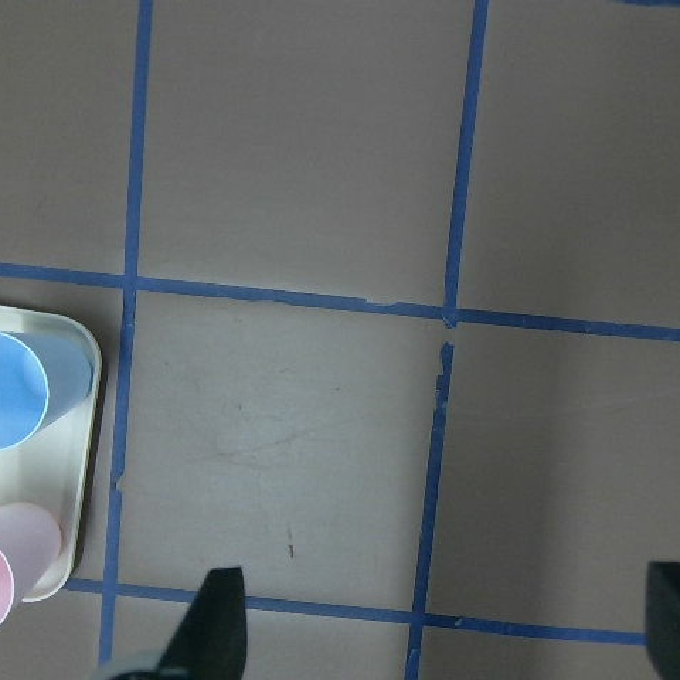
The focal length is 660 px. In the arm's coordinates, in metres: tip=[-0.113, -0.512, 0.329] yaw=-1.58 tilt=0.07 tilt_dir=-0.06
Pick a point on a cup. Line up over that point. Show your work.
Cup: pixel (13, 548)
Where the gripper would land: (409, 397)
Error right in the image ~ -0.270 m
Error up in the image ~ -0.089 m
Image right, in the arm's axes = (cos(yaw), sin(yaw)) = (cos(-1.58), sin(-1.58)) = (-0.009, -1.000)
Image up, in the arm's axes = (-sin(yaw), cos(yaw)) = (1.000, -0.009)
Move = error right * image right + error up * image up = -0.270 * (-0.009, -1.000) + (-0.089) * (1.000, -0.009) = (-0.087, 0.271) m
New position = tip + move = (-0.113, -0.512) + (-0.087, 0.271) = (-0.200, -0.241) m
Distance to move = sqrt((-0.087)**2 + 0.271**2) = 0.285 m
Lined up to begin with (within 0.02 m)? 0.285 >= 0.02, so no
